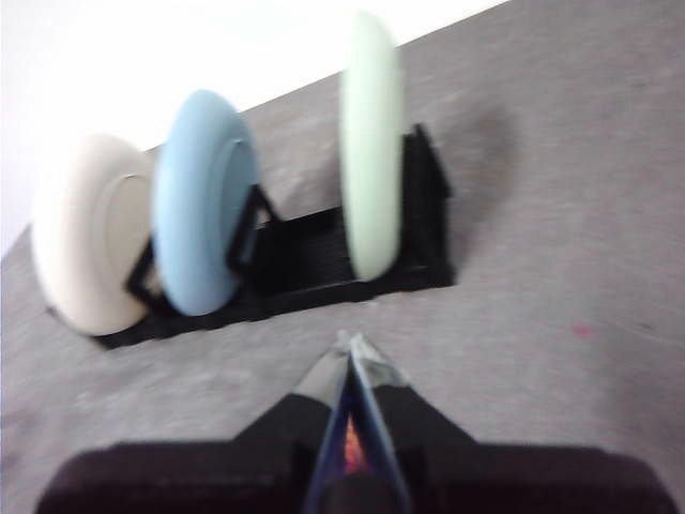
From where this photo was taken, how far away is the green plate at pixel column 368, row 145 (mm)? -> 277 millimetres
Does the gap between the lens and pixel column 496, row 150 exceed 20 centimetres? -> yes
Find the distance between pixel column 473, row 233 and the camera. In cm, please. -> 41 centimetres
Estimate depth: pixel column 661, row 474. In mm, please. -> 243 millimetres
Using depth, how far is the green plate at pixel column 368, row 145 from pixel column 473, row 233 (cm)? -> 17 centimetres
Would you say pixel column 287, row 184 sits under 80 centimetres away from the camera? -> yes
